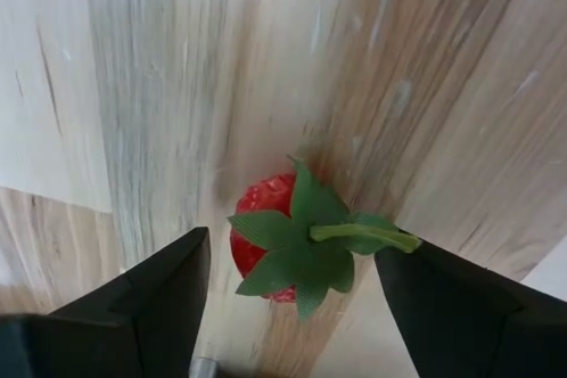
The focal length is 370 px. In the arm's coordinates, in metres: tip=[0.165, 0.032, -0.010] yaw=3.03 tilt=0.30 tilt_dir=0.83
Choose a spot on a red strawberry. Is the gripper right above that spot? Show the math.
Red strawberry: at (265, 237)
Where the gripper would land: (290, 242)
Offset right in the picture ~ -0.004 m
Offset up in the picture ~ 0.021 m
Picture right, in the arm's axes = (cos(yaw), sin(yaw)) = (cos(3.03), sin(3.03)) = (-0.994, 0.111)
Picture up, in the arm's axes = (-sin(yaw), cos(yaw)) = (-0.111, -0.994)
Move = offset right * picture right + offset up * picture up = -0.004 * (-0.994, 0.111) + 0.021 * (-0.111, -0.994) = (0.002, -0.021) m
Target = tip + move = (0.165, 0.032) + (0.002, -0.021) = (0.167, 0.011) m
Length of the move = sqrt(0.002**2 + (-0.021)**2) = 0.021 m
Lined up (within 0.02 m)? 0.021 >= 0.02, so no
